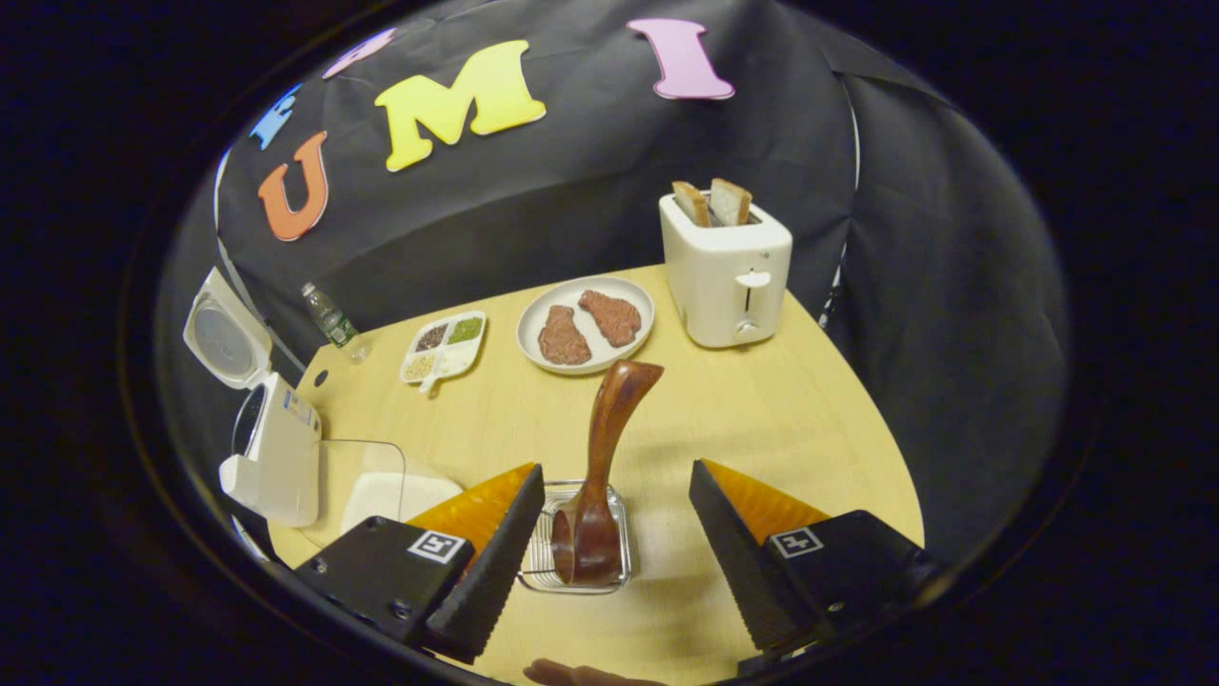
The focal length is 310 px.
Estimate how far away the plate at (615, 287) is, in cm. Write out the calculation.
Real span ≈ 20.6 cm
Edge pixels: (518, 342), (653, 308)
Span in the image = √((653 - 518)² + (342 - 308)²) = 139 px
Depth = focal length × real span / span in the image = 310 × 20.6 / 139 = 45.9 cm
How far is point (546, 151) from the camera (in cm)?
45.6
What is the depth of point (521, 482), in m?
0.124
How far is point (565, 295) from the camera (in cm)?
50.8
